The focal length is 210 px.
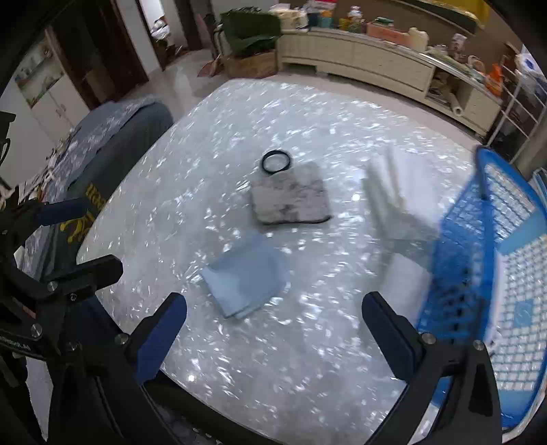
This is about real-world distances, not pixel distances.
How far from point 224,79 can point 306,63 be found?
661mm

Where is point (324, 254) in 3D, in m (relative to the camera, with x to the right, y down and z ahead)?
(0.055, 0.024, 0.225)

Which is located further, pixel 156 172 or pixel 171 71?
pixel 171 71

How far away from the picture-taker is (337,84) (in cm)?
113.6

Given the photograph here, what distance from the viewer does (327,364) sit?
0.576 ft

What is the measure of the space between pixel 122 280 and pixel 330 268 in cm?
27.9

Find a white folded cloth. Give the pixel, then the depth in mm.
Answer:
[399,195], 200 mm

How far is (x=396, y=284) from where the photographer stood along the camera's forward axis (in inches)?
7.22

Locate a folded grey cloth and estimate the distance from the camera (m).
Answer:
[290, 195], 0.251 m

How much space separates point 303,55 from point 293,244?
1572 millimetres

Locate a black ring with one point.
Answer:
(276, 161)

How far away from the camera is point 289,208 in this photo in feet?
0.797

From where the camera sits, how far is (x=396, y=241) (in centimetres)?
22.1

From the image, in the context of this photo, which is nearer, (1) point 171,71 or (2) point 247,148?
(2) point 247,148

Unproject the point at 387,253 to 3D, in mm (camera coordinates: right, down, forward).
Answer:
(130, 23, 216)

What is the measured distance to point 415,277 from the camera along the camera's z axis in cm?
18.1

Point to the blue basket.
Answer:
(454, 259)

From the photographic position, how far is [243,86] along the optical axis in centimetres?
41.3

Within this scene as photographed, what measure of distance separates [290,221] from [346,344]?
147mm

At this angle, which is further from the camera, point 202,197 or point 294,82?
point 294,82

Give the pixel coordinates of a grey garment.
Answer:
(103, 144)

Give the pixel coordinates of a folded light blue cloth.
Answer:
[244, 273]

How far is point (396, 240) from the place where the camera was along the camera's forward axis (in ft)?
0.725
